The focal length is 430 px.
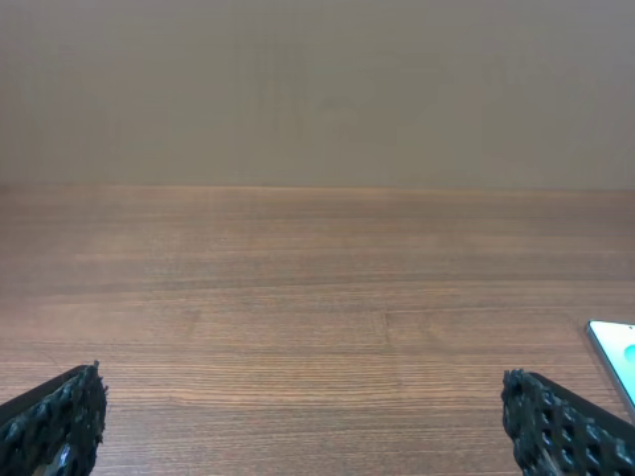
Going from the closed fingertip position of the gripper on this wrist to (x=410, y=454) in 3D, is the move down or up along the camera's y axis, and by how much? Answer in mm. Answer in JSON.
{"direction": "down", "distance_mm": 101}

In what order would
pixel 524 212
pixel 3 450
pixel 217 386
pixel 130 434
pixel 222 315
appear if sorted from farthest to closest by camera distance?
pixel 524 212 > pixel 222 315 > pixel 217 386 > pixel 130 434 > pixel 3 450

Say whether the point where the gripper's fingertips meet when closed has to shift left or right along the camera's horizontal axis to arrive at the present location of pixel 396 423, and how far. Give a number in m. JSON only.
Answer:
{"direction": "right", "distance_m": 0.055}

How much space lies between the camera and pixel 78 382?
8.4 cm

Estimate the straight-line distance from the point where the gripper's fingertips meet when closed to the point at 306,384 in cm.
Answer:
23.1

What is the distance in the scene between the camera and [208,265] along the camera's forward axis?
17.62 inches

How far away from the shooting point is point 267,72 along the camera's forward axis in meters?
0.550

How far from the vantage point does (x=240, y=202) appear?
57.7cm

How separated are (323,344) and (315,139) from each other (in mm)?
333

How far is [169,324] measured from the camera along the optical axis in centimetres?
36.6

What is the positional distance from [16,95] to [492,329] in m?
0.637

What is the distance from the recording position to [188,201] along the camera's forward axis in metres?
0.577

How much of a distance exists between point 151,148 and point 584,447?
0.615 meters

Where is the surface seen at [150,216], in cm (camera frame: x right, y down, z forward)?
(-21.2, -2.8, 54.0)

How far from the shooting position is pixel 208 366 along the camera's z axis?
0.325m

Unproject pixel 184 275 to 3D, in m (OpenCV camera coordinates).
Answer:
(-0.134, 0.038, 0.430)

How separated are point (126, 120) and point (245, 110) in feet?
0.535

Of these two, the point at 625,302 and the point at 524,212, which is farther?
the point at 524,212

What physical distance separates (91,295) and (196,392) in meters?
0.166

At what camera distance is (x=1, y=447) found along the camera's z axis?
64 mm

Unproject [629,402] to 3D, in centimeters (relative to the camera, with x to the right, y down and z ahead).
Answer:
(22.1, 11.7, 30.3)

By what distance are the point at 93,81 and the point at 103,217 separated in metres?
0.180

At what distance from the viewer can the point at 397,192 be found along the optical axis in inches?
24.41

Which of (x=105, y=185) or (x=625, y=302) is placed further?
(x=105, y=185)

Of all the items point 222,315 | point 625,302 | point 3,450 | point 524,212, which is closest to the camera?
point 3,450

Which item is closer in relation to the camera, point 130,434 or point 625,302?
point 130,434

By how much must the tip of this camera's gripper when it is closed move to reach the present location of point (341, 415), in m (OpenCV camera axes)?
(0.019, 0.087, 0.196)
